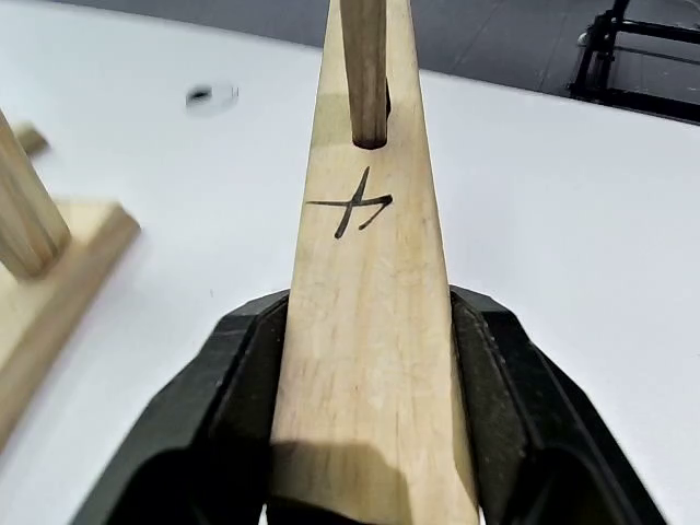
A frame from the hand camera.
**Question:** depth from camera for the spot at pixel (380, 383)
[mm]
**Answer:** The spot at pixel (380, 383) sits about 77 mm away.

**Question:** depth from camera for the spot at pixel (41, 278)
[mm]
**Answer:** The spot at pixel (41, 278) sits about 204 mm away.

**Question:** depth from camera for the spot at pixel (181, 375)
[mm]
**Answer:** The spot at pixel (181, 375) sits about 63 mm away.

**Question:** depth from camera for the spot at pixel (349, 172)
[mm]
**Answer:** The spot at pixel (349, 172) sits about 111 mm away.

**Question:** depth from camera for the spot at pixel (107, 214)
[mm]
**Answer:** The spot at pixel (107, 214) sits about 236 mm away.

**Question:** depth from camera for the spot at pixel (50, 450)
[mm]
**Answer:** The spot at pixel (50, 450) sits about 166 mm away.

